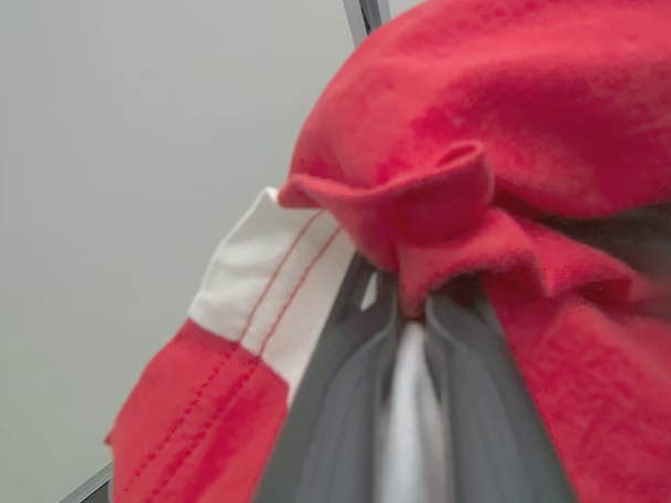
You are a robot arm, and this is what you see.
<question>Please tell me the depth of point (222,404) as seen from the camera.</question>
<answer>About 11.7 cm.</answer>
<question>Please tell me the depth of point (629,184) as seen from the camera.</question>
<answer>About 10.1 cm.</answer>
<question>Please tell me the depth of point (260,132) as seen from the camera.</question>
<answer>About 69.1 cm.</answer>
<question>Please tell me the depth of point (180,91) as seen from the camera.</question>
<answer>About 61.9 cm.</answer>
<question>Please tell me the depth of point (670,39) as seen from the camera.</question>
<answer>About 8.9 cm.</answer>
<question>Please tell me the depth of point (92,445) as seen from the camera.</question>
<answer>About 71.0 cm.</answer>
